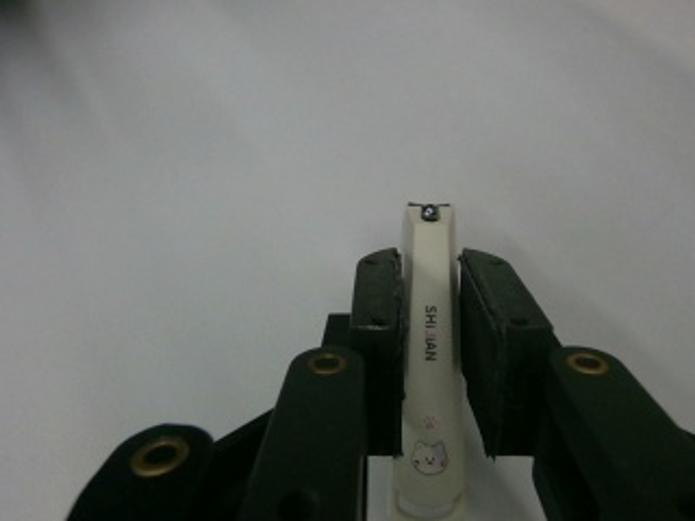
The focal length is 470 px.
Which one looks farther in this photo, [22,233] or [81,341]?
[22,233]

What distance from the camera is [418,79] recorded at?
0.558ft

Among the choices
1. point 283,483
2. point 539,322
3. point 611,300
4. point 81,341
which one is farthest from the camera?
point 81,341

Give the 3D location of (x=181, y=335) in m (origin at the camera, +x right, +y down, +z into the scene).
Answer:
(-0.048, 0.022, 0.143)

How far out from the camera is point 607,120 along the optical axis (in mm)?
148

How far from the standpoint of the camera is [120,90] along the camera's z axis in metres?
0.194

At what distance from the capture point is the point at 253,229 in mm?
154

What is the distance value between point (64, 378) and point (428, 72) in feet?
0.505

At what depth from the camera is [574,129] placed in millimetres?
149

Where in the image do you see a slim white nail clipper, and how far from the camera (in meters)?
[428,348], 0.088 meters

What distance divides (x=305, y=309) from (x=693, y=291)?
0.354ft

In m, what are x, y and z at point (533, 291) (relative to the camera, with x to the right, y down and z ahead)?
(0.052, 0.009, 0.128)

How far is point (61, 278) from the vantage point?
159mm

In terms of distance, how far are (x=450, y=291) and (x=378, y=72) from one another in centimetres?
11.1

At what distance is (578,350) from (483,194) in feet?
0.270

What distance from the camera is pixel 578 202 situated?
137mm

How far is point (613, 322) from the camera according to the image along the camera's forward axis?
0.394 feet

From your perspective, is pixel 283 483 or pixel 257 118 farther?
pixel 257 118
